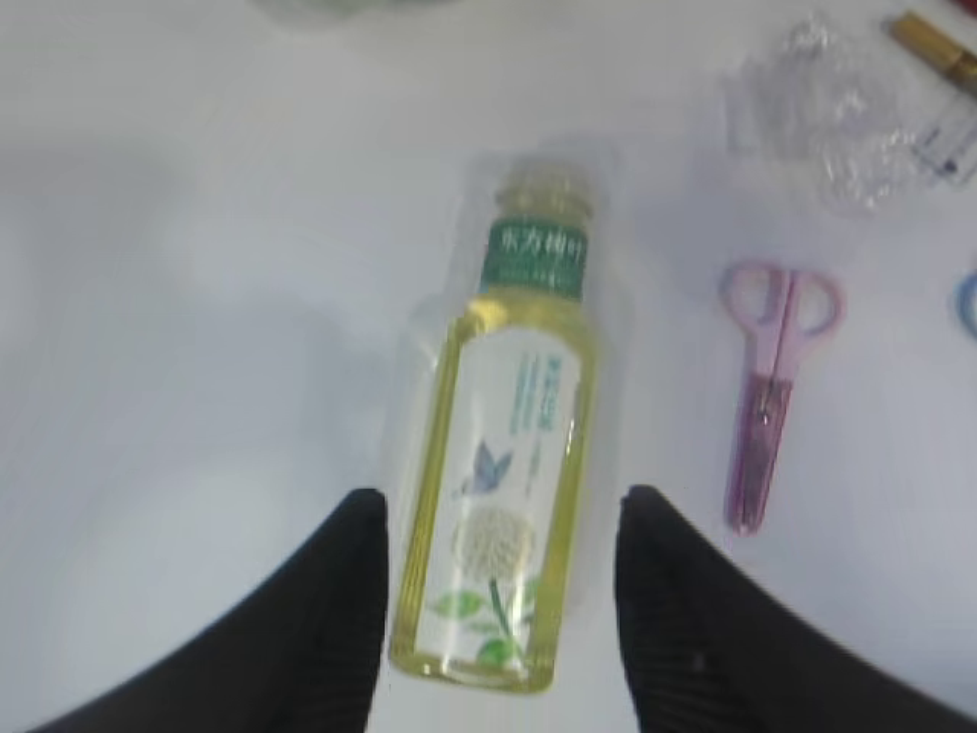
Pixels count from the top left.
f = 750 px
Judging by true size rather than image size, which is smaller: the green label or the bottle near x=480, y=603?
the green label
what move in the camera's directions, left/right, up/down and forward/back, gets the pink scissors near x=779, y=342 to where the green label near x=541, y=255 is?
left: 10.8cm, up: 3.3cm, back: 4.7cm
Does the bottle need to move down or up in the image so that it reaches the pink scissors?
up
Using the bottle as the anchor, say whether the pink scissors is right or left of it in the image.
right
